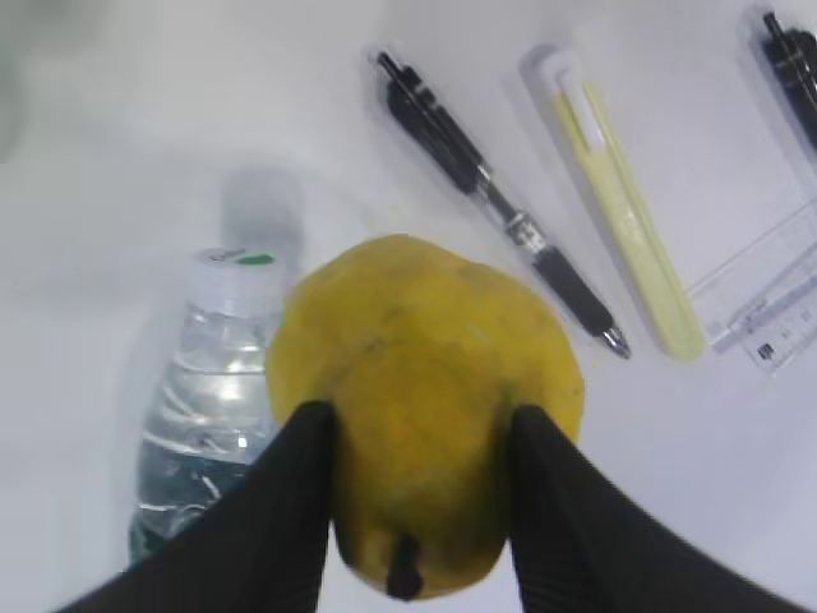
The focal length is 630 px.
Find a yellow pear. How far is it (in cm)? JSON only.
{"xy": [424, 344], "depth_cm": 11.6}
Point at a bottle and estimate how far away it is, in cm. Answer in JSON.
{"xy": [208, 422], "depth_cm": 21.5}
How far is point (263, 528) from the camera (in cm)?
7.7
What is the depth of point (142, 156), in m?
0.24
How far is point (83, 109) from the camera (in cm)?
23.5
